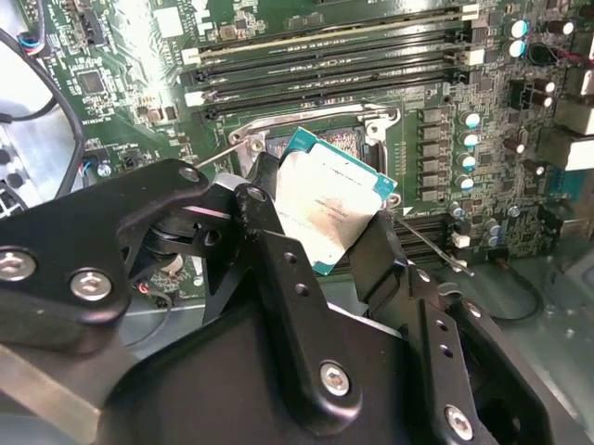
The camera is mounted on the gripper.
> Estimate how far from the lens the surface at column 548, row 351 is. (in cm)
20.5 centimetres
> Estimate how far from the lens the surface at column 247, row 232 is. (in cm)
9.7 centimetres
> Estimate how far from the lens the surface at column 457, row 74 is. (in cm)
19.6 centimetres
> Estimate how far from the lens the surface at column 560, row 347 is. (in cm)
20.6 centimetres
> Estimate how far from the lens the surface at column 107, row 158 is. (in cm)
23.0 centimetres
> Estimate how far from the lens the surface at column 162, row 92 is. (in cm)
21.1 centimetres
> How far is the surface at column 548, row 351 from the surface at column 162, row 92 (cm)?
26.5 centimetres
